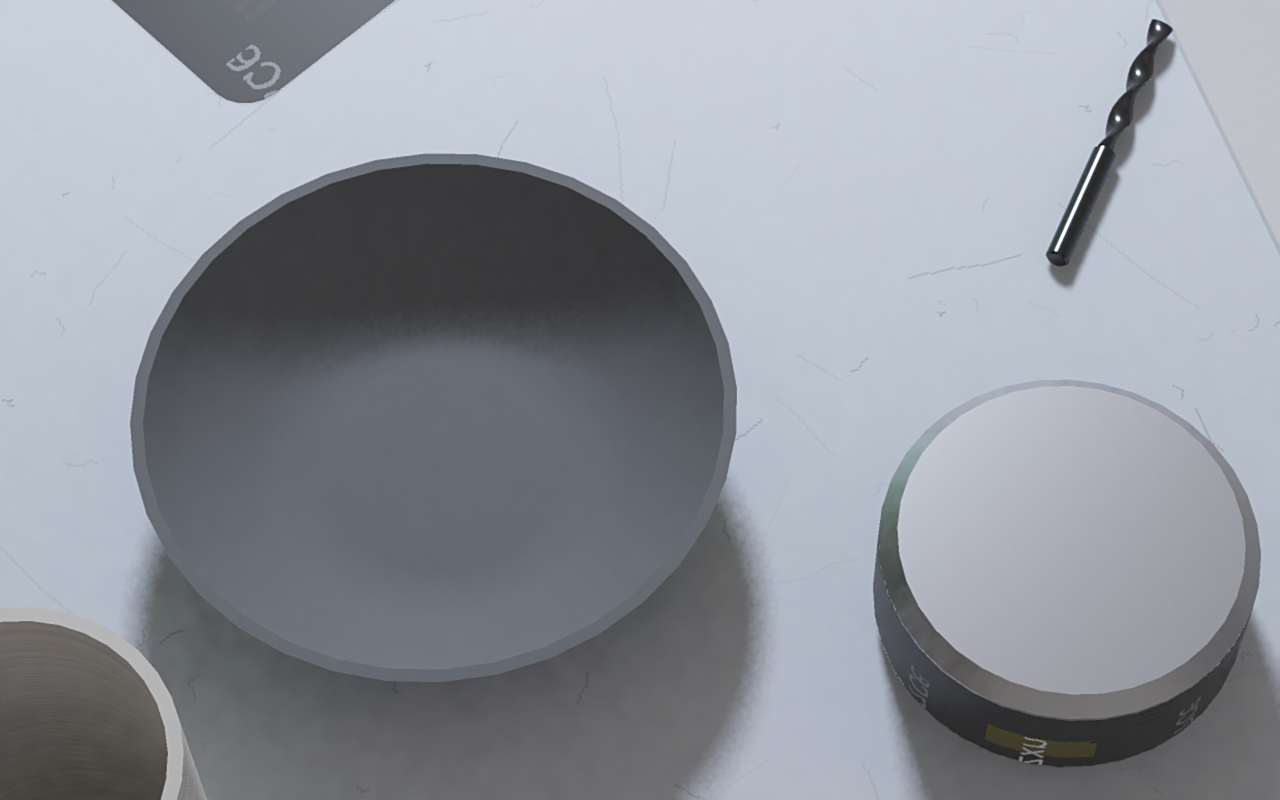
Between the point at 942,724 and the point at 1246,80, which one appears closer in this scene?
the point at 942,724

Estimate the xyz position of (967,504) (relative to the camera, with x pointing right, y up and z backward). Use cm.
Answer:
(7.3, -2.3, -71.9)

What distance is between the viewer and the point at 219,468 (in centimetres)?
75.2

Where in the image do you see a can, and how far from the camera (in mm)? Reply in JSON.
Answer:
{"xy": [1064, 573], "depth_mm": 710}

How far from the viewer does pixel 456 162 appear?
2.527ft

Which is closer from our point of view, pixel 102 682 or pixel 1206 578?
pixel 102 682

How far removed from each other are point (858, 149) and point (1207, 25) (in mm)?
853

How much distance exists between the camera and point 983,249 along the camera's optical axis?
793 millimetres

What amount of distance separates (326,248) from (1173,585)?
0.715ft

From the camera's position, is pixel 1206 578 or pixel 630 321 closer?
pixel 1206 578

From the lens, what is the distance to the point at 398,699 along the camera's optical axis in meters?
0.736

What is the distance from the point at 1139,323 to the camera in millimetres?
782

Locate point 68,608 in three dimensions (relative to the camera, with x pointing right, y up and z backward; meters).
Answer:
(-0.133, -0.049, -0.749)

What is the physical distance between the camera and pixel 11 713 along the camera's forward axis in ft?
2.187

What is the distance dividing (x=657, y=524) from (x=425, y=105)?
0.467 feet

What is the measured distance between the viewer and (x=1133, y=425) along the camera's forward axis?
728 millimetres

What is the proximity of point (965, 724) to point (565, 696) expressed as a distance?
0.092 m

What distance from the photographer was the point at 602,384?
30.25 inches
